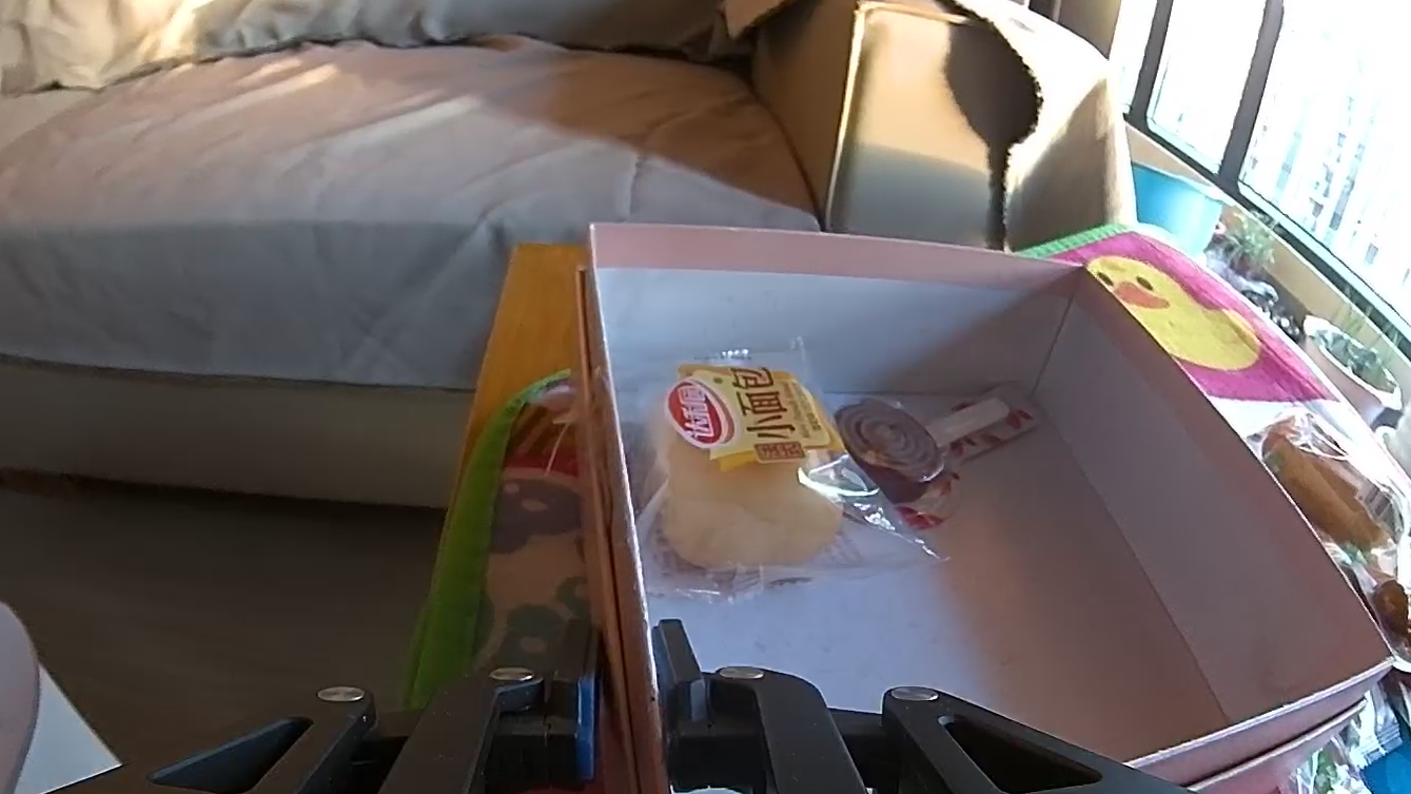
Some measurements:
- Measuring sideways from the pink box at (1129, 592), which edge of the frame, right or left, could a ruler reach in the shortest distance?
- right
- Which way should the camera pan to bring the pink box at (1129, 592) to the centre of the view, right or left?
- right
